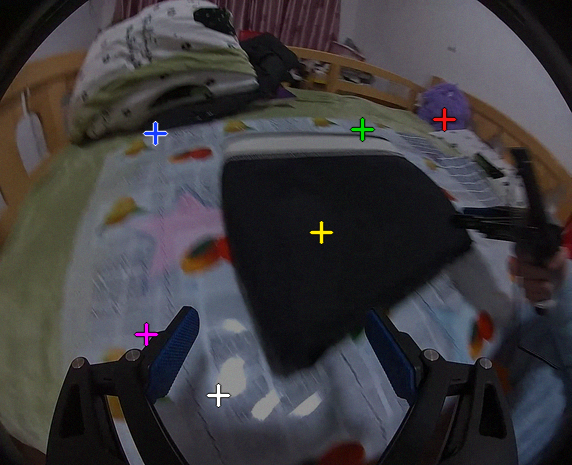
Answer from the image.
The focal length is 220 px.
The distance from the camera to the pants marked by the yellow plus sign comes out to 0.212 m.
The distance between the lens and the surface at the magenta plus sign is 0.156 m.
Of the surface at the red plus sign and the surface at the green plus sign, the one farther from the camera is the surface at the red plus sign.
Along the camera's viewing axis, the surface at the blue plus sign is 0.422 m out.
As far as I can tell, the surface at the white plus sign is 0.134 m from the camera.
